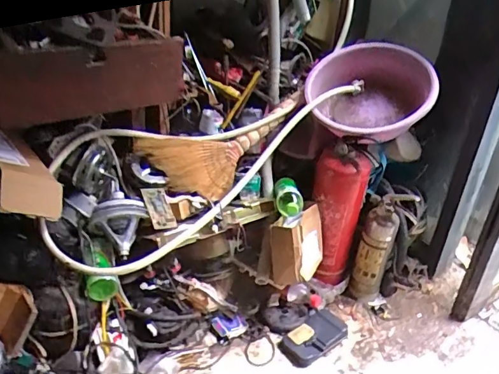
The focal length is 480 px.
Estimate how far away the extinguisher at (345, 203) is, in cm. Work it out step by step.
Opposite edges: (349, 144), (315, 278)
True size: about 38.7 cm
Apparent size = sqrt((349 - 315)^2 + (278 - 144)^2) = 138 px
Depth = focal length * true size / apparent size = 480 * 38.7 / 138 = 134.6 cm
